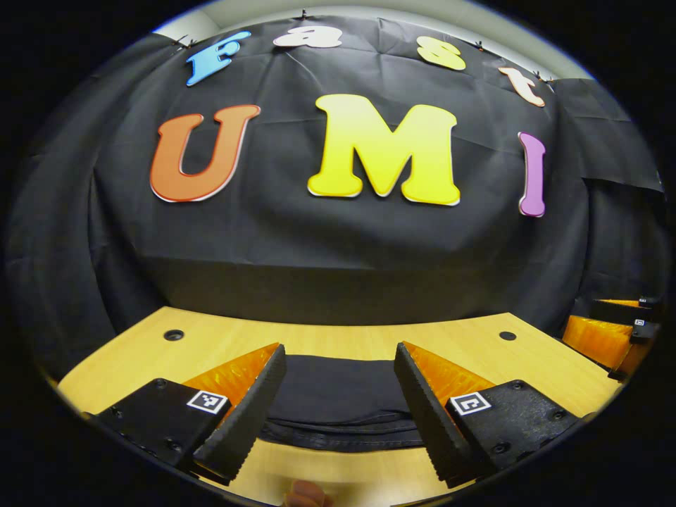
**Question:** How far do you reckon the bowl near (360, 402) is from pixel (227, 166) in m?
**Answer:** No bowl visible.

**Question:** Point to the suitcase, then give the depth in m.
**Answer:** No suitcase in this image.

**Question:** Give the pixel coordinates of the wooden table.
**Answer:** (349, 338)

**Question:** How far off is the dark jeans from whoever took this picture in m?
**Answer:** 0.248

